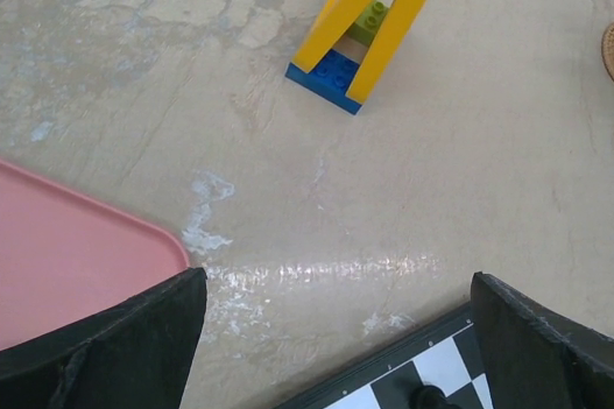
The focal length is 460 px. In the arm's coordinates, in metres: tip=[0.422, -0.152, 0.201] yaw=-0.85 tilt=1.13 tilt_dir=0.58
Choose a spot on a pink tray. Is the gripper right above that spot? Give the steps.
Pink tray: at (53, 248)
Spot straight below the gripper: (270, 308)
Gap right in the image: about -0.137 m
Gap up in the image: about 0.033 m
Image right, in the arm's axes = (cos(yaw), sin(yaw)) = (cos(-0.85), sin(-0.85)) = (0.660, -0.751)
Image up, in the arm's axes = (-sin(yaw), cos(yaw)) = (0.751, 0.660)
Move = gap right * image right + gap up * image up = -0.137 * (0.660, -0.751) + 0.033 * (0.751, 0.660) = (-0.066, 0.125) m
Goal = tip + move = (0.422, -0.152) + (-0.066, 0.125) = (0.356, -0.027) m
Length of the move = sqrt((-0.066)^2 + 0.125^2) = 0.141 m
Lined up (within 0.02 m)? 0.141 >= 0.02, so no
